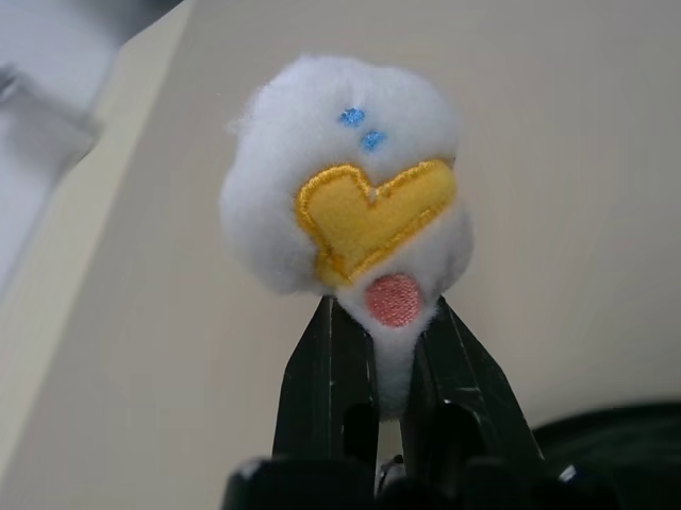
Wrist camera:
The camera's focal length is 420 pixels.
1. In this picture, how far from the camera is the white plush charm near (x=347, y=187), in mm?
Roughly 72 mm from the viewpoint.
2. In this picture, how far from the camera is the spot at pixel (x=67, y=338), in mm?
Roughly 354 mm from the viewpoint.
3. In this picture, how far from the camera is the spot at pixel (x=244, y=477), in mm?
Roughly 51 mm from the viewpoint.
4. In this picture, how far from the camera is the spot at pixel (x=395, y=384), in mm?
Roughly 72 mm from the viewpoint.
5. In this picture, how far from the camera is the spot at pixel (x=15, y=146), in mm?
Roughly 479 mm from the viewpoint.
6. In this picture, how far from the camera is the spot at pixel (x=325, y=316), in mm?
Roughly 73 mm from the viewpoint.
